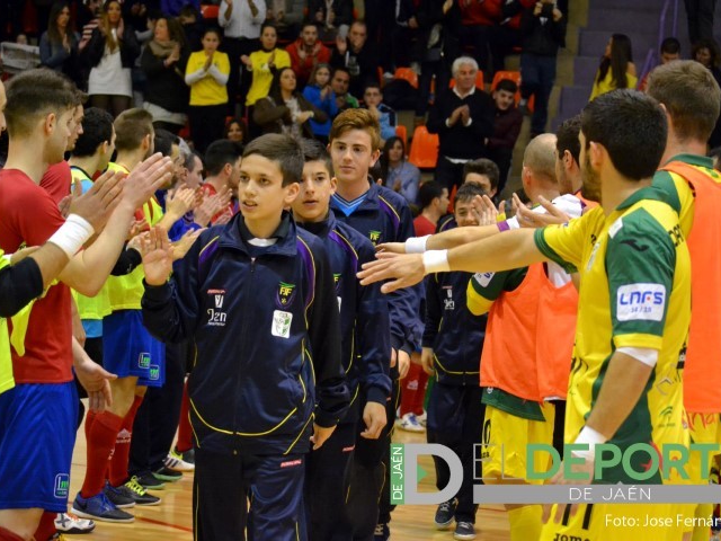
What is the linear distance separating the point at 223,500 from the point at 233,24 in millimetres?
11884

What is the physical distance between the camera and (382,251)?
4.37 m

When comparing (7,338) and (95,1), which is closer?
(7,338)

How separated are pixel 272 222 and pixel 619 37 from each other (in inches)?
421

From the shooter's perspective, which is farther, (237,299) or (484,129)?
(484,129)

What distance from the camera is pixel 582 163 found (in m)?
3.75

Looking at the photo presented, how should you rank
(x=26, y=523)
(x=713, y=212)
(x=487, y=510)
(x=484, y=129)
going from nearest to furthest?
1. (x=713, y=212)
2. (x=26, y=523)
3. (x=487, y=510)
4. (x=484, y=129)

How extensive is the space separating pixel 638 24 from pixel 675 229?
14172 millimetres

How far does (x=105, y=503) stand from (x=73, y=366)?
188cm

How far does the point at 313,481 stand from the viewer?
5.23 metres

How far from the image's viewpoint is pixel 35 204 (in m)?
4.58

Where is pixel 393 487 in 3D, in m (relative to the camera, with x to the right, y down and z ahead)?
(0.19, 1.26, 6.24)

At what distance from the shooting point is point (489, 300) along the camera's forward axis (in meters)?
5.86

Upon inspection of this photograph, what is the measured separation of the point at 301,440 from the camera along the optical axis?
180 inches

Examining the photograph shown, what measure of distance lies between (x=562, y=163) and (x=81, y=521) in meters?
3.85

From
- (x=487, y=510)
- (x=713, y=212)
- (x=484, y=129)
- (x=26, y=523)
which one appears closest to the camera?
(x=713, y=212)

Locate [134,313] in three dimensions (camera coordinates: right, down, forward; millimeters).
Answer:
(-1533, 294, 7295)

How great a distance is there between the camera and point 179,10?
641 inches

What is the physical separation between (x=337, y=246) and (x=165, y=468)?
3.67m

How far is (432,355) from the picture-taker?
7.58 metres

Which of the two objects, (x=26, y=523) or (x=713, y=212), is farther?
(x=26, y=523)

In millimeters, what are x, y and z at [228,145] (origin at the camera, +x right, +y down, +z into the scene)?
(-1126, -1059, 9139)

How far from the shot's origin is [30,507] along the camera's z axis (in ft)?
16.0
